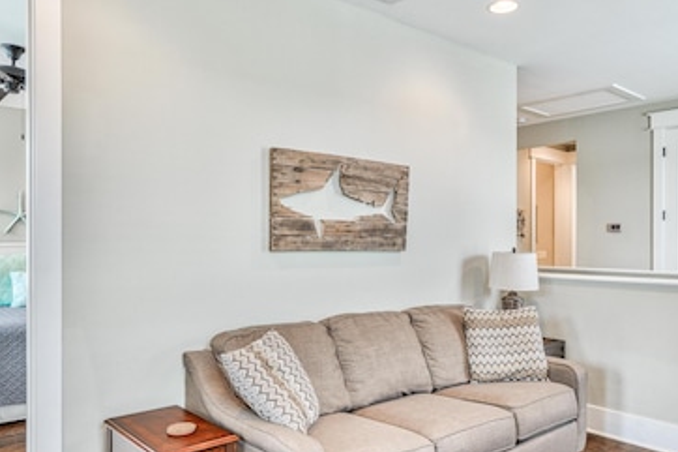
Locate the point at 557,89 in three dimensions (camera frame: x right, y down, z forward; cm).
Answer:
(194, -121, 488)

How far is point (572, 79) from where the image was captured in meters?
4.61

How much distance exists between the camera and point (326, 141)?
10.3 feet

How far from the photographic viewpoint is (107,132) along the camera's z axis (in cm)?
240

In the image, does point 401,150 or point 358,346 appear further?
point 401,150

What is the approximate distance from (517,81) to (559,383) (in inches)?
105

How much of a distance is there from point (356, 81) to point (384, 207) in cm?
76

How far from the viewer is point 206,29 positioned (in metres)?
2.71

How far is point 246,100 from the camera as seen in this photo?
9.28 feet

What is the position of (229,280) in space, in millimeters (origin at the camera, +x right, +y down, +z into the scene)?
(-524, 266, 2734)

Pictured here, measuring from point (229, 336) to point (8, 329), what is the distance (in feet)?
7.86

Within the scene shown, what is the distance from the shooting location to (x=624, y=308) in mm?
3520

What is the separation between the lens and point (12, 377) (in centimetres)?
405

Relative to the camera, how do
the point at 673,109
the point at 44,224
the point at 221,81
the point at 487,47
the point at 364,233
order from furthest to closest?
the point at 673,109
the point at 487,47
the point at 364,233
the point at 221,81
the point at 44,224

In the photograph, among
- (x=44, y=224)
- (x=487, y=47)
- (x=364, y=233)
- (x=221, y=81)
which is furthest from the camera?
(x=487, y=47)

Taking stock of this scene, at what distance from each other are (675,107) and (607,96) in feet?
2.23

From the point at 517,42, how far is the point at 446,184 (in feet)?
3.55

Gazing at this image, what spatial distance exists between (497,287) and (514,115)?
1463 mm

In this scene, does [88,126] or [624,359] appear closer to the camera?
[88,126]

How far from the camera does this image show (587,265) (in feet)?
19.0

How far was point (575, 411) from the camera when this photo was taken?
298 centimetres

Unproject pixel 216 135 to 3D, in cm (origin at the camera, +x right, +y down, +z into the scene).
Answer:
(-58, -42, 272)
